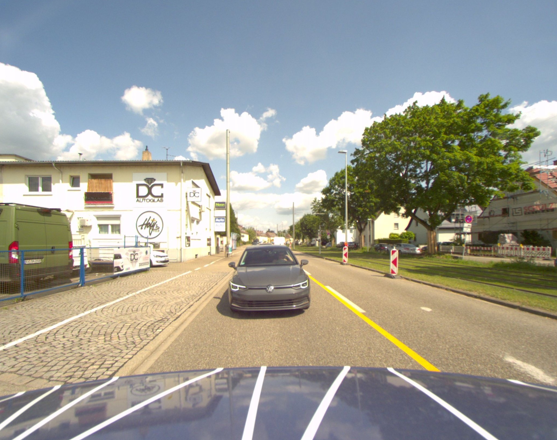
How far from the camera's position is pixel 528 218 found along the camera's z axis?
28328mm

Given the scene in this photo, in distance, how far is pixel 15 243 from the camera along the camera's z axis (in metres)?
6.32

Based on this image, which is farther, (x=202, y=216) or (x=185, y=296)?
(x=202, y=216)

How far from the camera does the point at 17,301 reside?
17.6ft

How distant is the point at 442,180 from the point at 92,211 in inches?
1028

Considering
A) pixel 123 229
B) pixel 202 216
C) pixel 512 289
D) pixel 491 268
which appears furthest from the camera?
pixel 202 216

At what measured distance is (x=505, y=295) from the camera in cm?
775

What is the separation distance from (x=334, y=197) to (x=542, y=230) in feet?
75.2

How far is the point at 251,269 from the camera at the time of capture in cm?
687

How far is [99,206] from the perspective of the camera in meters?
17.2

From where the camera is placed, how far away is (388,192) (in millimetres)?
24627

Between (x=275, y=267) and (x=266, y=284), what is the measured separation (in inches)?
76.2

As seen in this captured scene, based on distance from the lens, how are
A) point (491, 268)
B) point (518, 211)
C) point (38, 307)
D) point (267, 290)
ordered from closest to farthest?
point (267, 290)
point (38, 307)
point (491, 268)
point (518, 211)

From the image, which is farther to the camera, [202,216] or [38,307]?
[202,216]

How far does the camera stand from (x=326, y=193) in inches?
1684

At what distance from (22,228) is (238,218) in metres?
66.7

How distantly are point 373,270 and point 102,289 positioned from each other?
40.5 ft

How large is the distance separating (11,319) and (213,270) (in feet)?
30.8

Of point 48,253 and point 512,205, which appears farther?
point 512,205

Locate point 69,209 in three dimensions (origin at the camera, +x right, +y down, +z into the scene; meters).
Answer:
(-15.23, -0.75, 17.16)

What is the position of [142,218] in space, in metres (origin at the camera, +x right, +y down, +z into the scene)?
(-9.93, -0.06, 17.38)

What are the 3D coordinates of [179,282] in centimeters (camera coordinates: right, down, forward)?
(-407, 254, 966)

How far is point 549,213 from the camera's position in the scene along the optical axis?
26.4 meters
